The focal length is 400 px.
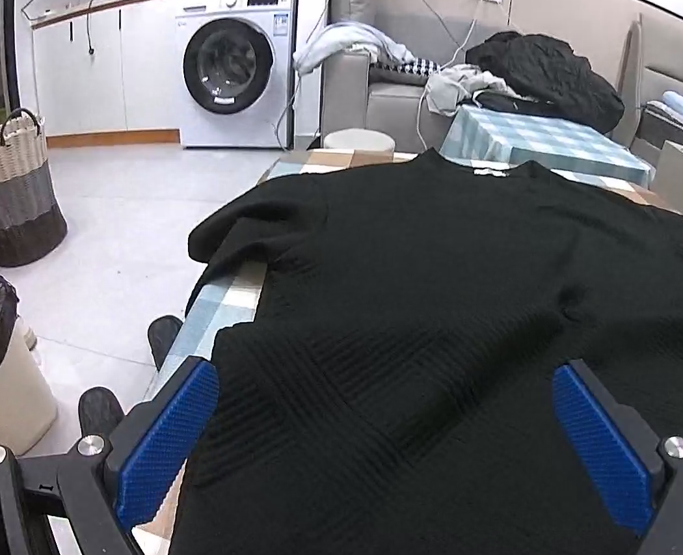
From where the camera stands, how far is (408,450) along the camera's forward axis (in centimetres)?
27.6

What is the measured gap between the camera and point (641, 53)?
2.19 metres

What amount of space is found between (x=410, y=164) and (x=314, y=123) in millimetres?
1748

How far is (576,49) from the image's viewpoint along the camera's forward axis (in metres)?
2.32

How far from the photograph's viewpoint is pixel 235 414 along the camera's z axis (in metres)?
0.28

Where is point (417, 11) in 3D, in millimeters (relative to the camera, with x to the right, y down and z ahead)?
(495, -1854, 2321)

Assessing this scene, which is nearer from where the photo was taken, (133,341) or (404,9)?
(133,341)

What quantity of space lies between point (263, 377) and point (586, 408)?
0.817ft

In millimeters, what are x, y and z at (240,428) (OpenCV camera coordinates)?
(-76, 111, 274)

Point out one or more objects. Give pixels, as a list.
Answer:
- black shirt (428,304)

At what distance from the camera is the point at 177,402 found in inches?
3.87

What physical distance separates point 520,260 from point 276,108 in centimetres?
218.6

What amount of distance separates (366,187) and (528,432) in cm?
46.5

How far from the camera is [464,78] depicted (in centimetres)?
185.5

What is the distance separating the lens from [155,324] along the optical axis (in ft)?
3.74

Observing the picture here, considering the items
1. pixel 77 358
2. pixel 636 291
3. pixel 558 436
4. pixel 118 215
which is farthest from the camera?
pixel 118 215

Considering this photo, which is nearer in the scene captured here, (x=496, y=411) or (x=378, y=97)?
(x=496, y=411)

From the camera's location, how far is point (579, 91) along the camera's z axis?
1.83m
